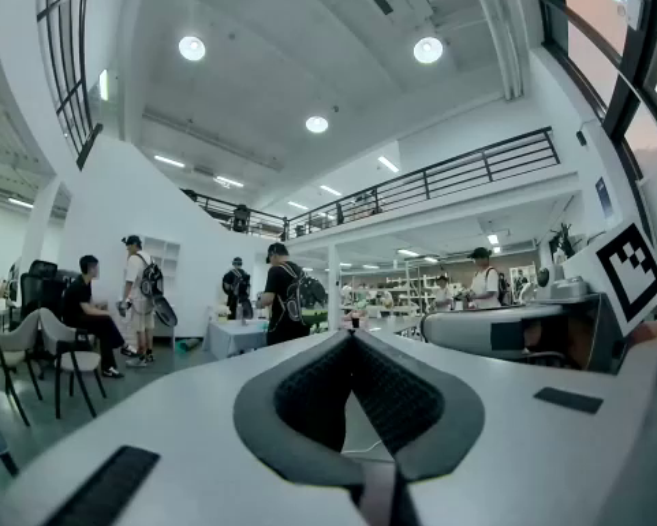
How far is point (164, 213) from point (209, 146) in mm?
4502

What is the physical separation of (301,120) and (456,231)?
5.558m

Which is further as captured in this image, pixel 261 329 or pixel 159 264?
pixel 159 264

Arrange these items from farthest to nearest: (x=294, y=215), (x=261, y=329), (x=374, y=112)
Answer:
(x=294, y=215) → (x=374, y=112) → (x=261, y=329)

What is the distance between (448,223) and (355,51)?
446.7 centimetres

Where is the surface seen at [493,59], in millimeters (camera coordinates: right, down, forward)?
(3857, -4643, 2492)

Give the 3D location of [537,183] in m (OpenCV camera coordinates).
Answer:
(3.602, -1.224, 2.377)

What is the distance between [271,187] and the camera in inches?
363.01

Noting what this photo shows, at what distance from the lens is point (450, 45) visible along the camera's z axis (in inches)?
100.08

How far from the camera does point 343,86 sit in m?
4.166

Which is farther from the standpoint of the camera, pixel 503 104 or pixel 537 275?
pixel 537 275

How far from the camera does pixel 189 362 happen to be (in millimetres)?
2890

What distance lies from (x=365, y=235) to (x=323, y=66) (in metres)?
4.399

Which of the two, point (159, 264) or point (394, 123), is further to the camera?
point (394, 123)

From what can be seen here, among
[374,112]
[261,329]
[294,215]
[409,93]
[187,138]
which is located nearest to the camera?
[261,329]

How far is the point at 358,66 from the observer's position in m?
3.540

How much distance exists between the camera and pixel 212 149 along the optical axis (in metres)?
6.719

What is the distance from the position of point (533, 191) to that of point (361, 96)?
15.644 ft

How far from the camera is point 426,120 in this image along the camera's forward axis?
4.004 m

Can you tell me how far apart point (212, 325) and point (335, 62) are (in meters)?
5.722

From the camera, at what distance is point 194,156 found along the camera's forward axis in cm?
698.9

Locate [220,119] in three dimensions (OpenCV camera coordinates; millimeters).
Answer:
(-3575, -4406, 5279)

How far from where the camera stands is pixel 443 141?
3896 millimetres
